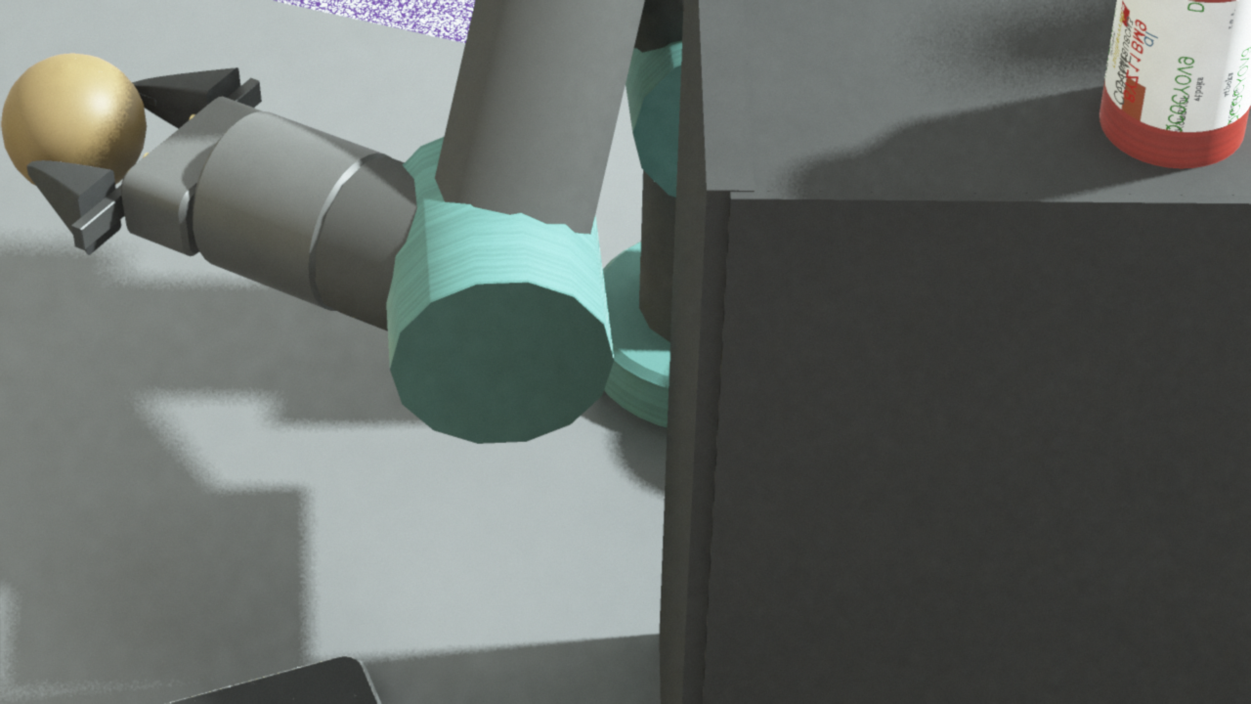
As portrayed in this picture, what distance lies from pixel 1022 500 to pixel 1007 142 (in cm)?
13.9

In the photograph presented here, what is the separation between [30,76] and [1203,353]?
624 millimetres

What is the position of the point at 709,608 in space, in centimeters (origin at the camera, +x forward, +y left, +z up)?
(109.9, -3.0, -9.1)

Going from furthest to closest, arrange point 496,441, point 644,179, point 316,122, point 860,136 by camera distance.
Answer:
point 316,122
point 644,179
point 496,441
point 860,136

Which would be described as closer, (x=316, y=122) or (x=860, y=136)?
(x=860, y=136)

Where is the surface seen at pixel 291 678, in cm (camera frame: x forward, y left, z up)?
(139.5, 15.1, -14.7)

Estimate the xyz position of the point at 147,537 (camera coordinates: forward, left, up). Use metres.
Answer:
(1.468, 0.228, -0.088)

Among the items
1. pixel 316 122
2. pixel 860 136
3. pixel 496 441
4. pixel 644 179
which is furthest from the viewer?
pixel 316 122

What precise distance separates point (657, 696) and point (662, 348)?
19.8 cm

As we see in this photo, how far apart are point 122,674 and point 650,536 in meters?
0.258

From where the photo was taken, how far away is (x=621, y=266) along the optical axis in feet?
5.132

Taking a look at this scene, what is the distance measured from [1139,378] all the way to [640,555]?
0.479 meters

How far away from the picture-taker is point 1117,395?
1029 mm

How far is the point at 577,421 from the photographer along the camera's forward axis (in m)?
1.531

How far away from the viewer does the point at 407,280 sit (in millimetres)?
1301

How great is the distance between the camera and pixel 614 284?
155.4cm

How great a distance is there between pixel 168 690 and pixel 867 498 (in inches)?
18.00

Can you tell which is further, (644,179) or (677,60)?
(644,179)

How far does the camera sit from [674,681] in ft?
3.993

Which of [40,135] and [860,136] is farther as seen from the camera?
[40,135]

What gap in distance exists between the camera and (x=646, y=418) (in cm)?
152.7

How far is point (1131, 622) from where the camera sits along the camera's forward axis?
110.6cm

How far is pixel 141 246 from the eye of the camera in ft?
5.319
